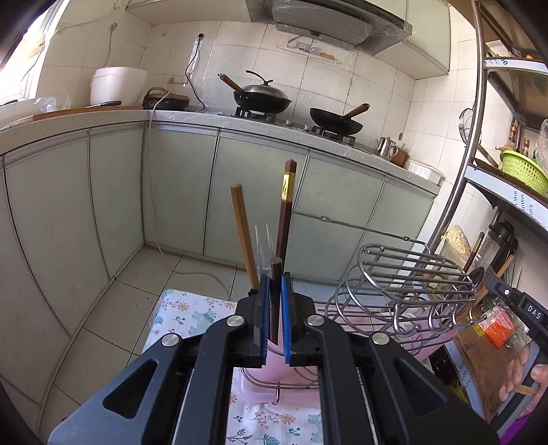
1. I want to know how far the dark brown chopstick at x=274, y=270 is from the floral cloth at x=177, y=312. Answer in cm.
Somewhere around 26.7 cm.
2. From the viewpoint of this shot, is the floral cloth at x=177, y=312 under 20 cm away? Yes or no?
No.
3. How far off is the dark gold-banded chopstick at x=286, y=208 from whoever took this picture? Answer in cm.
Close to 15.8 cm.
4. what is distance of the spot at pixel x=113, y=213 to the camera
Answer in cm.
Estimated at 71.0 cm.
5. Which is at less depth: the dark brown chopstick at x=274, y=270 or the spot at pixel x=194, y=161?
That would be the dark brown chopstick at x=274, y=270.
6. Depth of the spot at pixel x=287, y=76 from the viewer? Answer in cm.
113.7 cm from the camera.
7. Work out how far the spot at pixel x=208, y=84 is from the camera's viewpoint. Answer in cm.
About 114.5 cm.
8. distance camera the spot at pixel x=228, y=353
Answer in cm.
The camera is 6.4 cm from the spot at pixel x=228, y=353.
